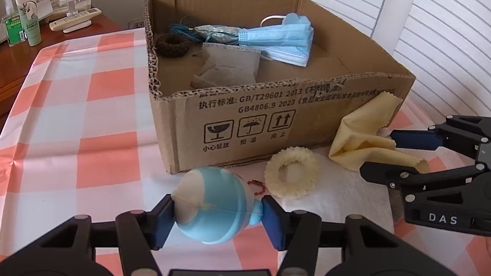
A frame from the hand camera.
The blue toy — how wide is it in reality?
A: 1.9 centimeters
B: 4.0 centimeters
=> B
Please tell me whether the grey pouch or the cardboard box is farther from the camera.
A: the cardboard box
B: the grey pouch
=> B
Which one's nearer, the blue face mask or the blue toy?
A: the blue face mask
B: the blue toy
=> B
